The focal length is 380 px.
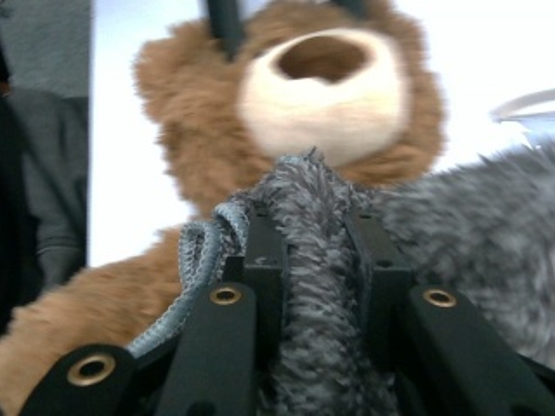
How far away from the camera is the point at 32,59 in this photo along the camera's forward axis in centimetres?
103.9

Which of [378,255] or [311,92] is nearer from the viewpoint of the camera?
[378,255]

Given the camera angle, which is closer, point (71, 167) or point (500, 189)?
point (500, 189)

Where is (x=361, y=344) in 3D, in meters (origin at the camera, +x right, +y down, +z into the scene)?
(0.017, 0.028, 0.077)

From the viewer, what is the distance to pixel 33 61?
1.037 meters

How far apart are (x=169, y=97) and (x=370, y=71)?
88mm

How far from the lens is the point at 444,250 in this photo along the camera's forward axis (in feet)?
0.318

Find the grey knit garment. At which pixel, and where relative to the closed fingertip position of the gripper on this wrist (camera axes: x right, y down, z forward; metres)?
(460,234), offset (0.040, 0.000, -0.014)

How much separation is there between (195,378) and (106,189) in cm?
19.4

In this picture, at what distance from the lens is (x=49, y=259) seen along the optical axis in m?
0.290

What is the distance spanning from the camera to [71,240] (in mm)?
299

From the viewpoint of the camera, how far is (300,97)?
0.143 m

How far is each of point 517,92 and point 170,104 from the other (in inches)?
11.34

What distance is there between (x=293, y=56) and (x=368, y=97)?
0.113 ft

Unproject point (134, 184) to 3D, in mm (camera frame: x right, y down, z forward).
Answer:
(-86, -14, 224)

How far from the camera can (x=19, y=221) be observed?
0.943ft

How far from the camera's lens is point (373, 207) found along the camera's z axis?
11.6cm

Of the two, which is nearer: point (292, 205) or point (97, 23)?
point (292, 205)
